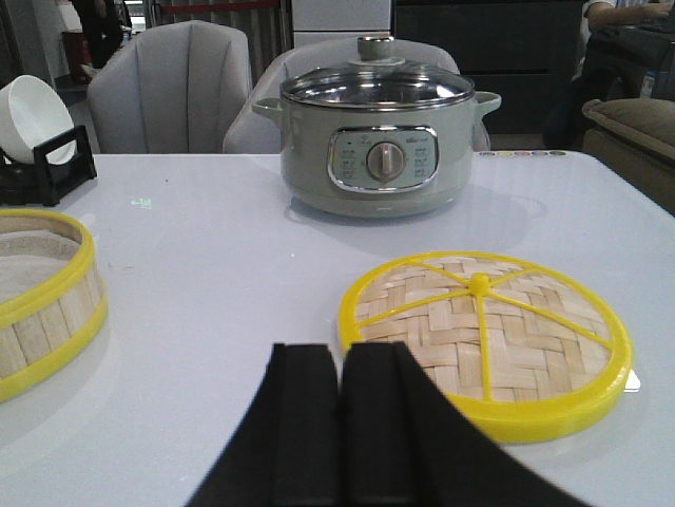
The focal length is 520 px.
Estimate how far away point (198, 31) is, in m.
1.474
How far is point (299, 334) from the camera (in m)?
0.427
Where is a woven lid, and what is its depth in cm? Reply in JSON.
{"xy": [521, 345], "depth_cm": 35.7}
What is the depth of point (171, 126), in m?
1.531
